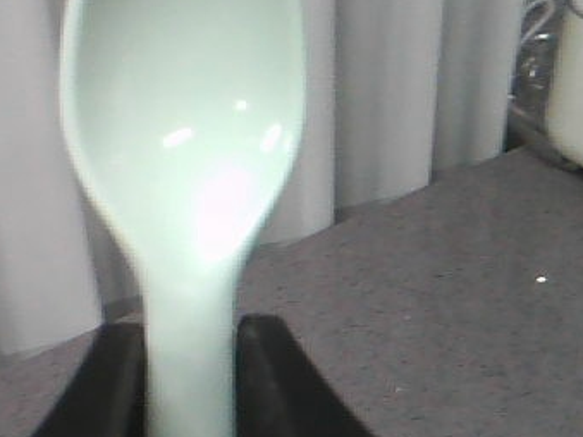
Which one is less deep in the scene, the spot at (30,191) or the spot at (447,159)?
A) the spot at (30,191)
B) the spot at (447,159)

A

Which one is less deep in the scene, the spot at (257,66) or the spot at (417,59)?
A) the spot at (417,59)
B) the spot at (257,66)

B

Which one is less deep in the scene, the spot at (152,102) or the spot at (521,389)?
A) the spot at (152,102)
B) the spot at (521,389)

A

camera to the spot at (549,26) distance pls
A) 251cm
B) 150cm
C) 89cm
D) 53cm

C

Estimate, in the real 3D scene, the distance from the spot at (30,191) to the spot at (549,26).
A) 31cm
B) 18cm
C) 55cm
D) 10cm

C

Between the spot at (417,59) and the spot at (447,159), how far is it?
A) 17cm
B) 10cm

A

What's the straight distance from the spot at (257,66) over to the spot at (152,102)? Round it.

2cm

